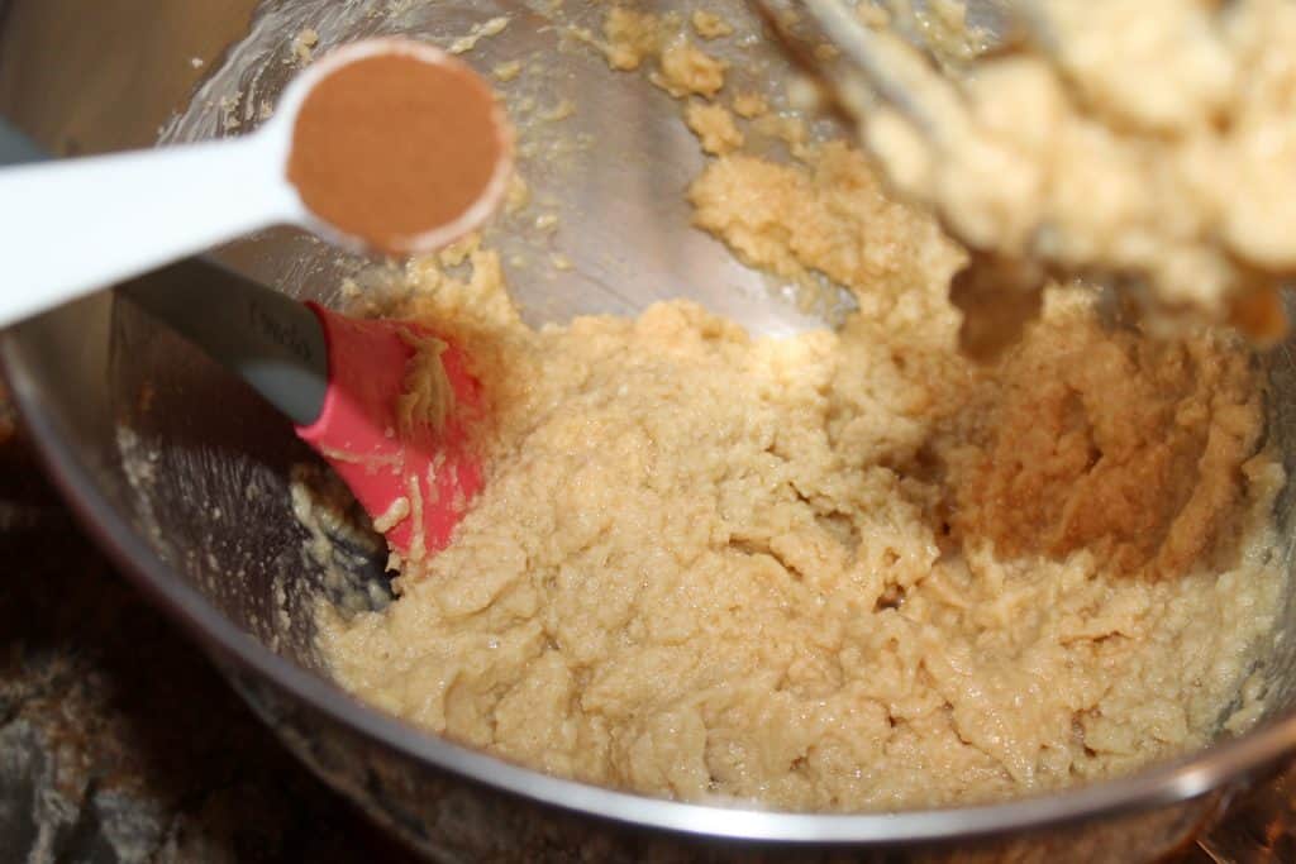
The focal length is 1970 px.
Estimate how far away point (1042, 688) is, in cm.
38.3
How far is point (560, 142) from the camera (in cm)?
44.6
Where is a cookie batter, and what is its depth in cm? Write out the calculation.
Pixel: (838, 533)
Edges: (319, 616), (1264, 526)
Size in pixels = sqrt((1264 - 319)**2 + (616 - 526)**2) = 949 px
True size ~ 19.4 cm
Depth = focal length * true size / size in pixels = 1970 * 19.4 / 949 = 40.3 cm
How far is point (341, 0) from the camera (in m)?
0.403
